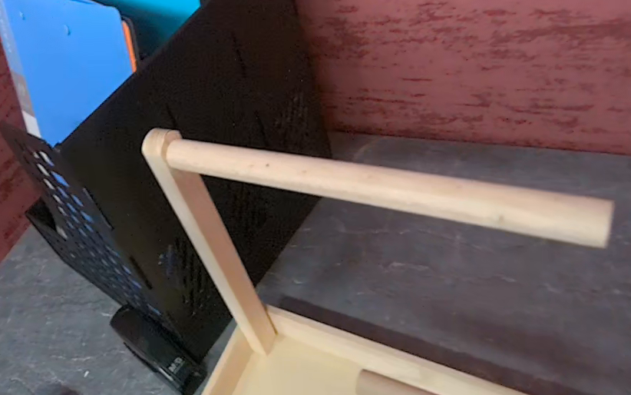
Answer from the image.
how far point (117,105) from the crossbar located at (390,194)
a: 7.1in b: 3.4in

a: 7.1in

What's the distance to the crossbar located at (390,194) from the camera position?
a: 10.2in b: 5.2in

a: 10.2in

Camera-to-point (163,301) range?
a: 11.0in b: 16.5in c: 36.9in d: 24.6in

b: 16.5in

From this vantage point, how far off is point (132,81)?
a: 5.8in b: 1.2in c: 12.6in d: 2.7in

c: 12.6in

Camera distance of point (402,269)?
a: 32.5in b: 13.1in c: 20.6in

c: 20.6in

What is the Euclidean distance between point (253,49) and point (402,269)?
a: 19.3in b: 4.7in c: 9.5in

c: 9.5in

